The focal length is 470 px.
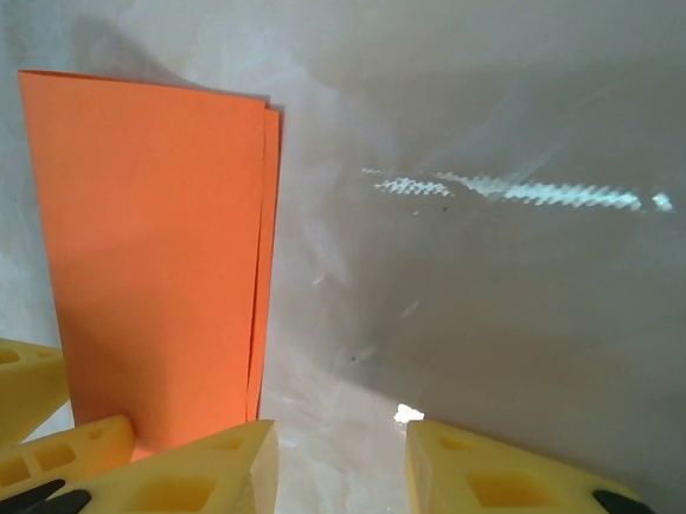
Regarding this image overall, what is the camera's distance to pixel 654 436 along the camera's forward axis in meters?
0.068

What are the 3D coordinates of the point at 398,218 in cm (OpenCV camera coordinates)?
(1.0, -0.7, 8.8)

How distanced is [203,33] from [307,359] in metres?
0.082

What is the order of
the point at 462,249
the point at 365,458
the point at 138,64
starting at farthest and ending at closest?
the point at 138,64 → the point at 365,458 → the point at 462,249

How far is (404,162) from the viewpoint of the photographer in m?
0.085

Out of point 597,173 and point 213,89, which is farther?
point 213,89

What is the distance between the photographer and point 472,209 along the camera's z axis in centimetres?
7.9

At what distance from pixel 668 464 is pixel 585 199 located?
0.041 meters

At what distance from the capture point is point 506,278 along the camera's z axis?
77mm

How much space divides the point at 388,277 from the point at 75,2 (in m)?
0.136

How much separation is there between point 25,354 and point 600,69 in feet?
0.657

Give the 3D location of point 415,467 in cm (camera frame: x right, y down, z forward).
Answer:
(1.3, 3.8, 8.3)

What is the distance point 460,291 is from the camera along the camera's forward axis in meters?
0.083

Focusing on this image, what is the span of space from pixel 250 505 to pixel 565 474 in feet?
0.155

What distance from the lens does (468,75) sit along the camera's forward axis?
0.075 meters

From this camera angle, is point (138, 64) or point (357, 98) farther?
point (138, 64)

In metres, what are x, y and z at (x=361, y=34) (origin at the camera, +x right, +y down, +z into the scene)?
(0.003, -0.041, 0.086)

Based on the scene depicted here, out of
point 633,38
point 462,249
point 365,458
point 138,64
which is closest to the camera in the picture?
point 633,38

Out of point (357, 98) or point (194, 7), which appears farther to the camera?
point (194, 7)

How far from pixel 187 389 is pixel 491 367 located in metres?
0.098

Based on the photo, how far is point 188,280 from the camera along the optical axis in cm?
13.0

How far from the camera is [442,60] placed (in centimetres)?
7.7

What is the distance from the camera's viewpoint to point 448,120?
3.09 inches
